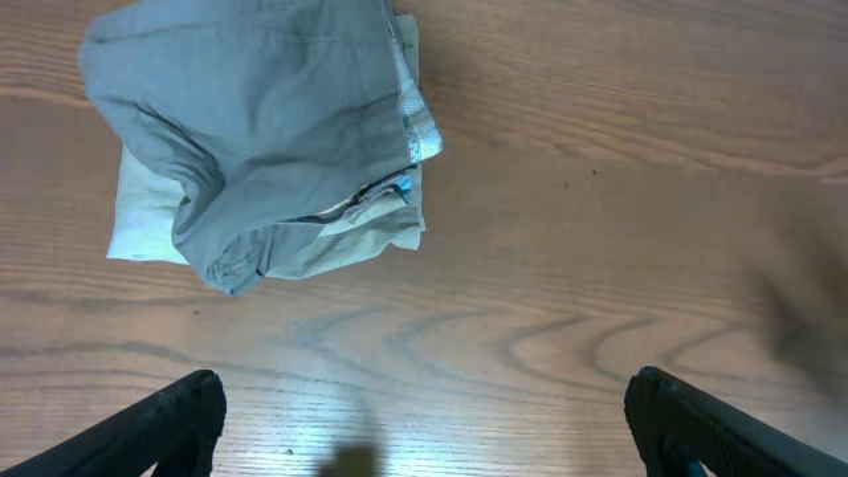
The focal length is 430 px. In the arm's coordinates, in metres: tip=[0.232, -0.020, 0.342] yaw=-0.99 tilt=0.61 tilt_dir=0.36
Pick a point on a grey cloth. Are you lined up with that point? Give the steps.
Grey cloth: at (243, 88)
Spot straight below the gripper: (373, 317)
Gap right in the picture ≈ -0.124 m
Gap up in the picture ≈ 0.206 m
Picture right, in the arm's axes = (cos(yaw), sin(yaw)) = (cos(-0.99), sin(-0.99)) = (0.549, -0.836)
Picture up, in the arm's axes = (-sin(yaw), cos(yaw)) = (0.836, 0.549)
Move = gap right · picture right + gap up · picture up = -0.124 · (0.549, -0.836) + 0.206 · (0.836, 0.549) = (0.104, 0.217) m
Target = tip + move = (0.232, -0.020) + (0.104, 0.217) = (0.336, 0.197) m
Distance to move = √(0.104² + 0.217²) = 0.241 m
Lined up (within 0.02 m)? 0.241 ≥ 0.02, so no
